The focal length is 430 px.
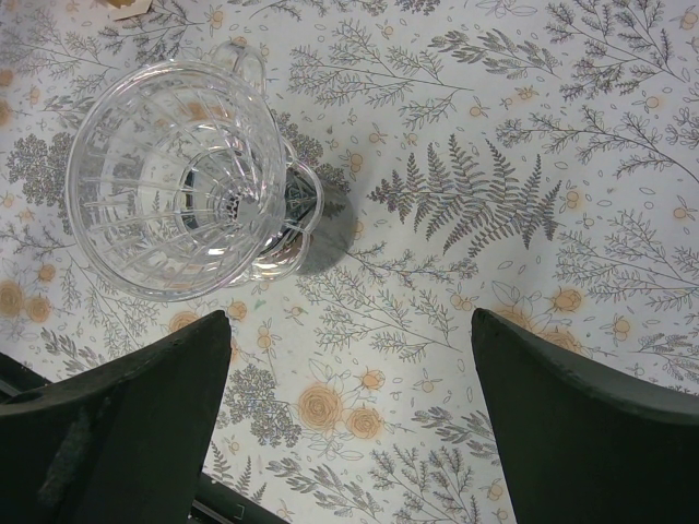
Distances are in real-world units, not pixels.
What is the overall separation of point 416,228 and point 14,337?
43.7 centimetres

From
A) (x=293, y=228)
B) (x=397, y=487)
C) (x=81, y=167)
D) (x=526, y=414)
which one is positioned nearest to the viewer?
(x=526, y=414)

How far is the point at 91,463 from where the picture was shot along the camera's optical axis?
0.07m

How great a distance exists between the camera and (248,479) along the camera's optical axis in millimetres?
392

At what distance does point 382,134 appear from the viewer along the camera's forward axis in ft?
1.23

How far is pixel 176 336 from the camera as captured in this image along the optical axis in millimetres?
115

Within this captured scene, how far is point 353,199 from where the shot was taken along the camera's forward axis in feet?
1.25

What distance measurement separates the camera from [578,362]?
93 mm

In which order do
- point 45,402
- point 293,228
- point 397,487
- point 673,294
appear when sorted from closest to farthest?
1. point 45,402
2. point 293,228
3. point 673,294
4. point 397,487

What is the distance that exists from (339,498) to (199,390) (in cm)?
31.0

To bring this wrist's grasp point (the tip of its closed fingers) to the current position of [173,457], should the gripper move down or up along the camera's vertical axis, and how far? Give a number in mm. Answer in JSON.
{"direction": "down", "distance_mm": 26}

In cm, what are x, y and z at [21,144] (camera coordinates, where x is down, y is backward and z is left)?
(-13.1, -45.5, 35.8)

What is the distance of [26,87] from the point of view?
45.6 cm

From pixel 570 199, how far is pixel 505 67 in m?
0.12

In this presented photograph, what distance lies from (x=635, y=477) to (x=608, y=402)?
0.037 feet

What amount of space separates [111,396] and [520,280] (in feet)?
1.07

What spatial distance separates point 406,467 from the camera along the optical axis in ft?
1.19

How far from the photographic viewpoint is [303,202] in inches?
10.27

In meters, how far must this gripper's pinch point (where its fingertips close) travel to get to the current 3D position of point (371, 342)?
0.23

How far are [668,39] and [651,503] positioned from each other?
399mm

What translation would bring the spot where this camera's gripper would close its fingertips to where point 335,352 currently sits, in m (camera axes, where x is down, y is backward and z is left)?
(0.056, -0.230, 0.014)

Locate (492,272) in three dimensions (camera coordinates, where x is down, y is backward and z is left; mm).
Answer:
(5, -354, -114)

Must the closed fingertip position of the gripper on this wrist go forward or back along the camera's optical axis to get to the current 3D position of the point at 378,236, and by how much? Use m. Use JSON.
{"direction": "forward", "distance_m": 0.225}

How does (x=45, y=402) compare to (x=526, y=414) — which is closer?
(x=45, y=402)

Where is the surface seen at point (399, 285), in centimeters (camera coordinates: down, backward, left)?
(1.6, -36.9, -3.9)

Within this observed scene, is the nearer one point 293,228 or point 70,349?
point 293,228

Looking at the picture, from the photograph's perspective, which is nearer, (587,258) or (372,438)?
(587,258)
